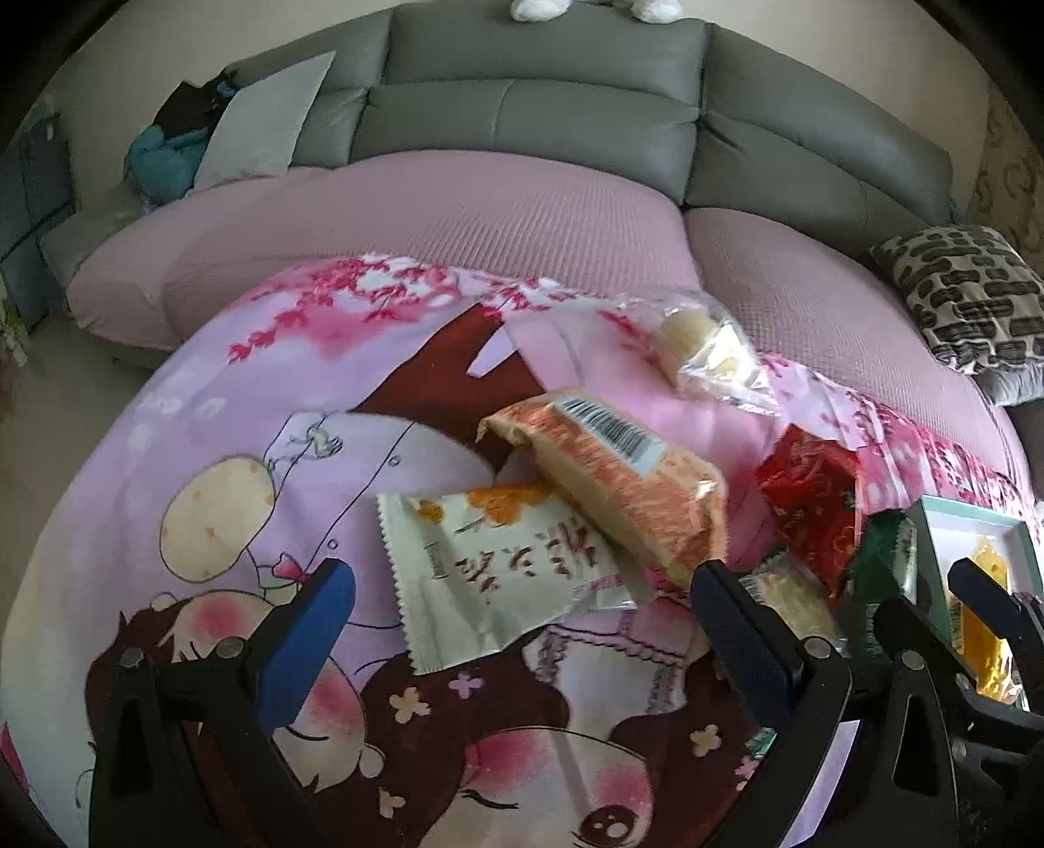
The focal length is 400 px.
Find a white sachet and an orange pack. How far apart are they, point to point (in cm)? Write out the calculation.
White sachet: at (502, 574), depth ≈ 12.9 cm
Orange pack: at (620, 483), depth ≈ 12.6 cm
Difference across the image ≈ 4.9 cm
Depth difference = 12.9 − 12.6 = 0.3 cm
Distance = √(difference across the image² + depth difference²) = √(4.9² + 0.3²) = 4.9 cm
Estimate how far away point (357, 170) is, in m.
0.543
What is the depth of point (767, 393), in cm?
21.2
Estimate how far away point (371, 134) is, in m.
0.685
